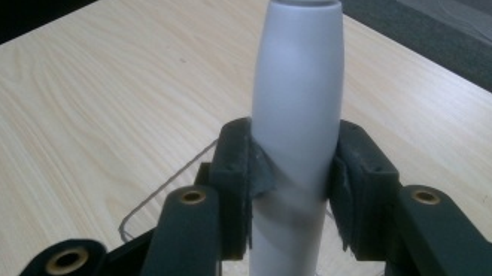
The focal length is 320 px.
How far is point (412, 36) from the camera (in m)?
1.26
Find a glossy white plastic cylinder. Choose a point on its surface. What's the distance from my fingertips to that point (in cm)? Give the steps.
Where the fingertips would meet: at (284, 147), depth ≈ 11.2 cm
Glossy white plastic cylinder: at (297, 93), depth ≈ 8.1 cm
Ahead = object depth − fingertip depth = 8.1 − 11.2 = -3.1 cm
Right of the fingertips ≈ 0.1 cm
Down from the fingertips ≈ -1.6 cm
Distance = √(ahead² + right² + down²) = √((-3.1)² + 0.1² + (-1.6)²) = 3.5 cm
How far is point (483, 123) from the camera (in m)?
0.32
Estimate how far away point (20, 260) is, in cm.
25.3
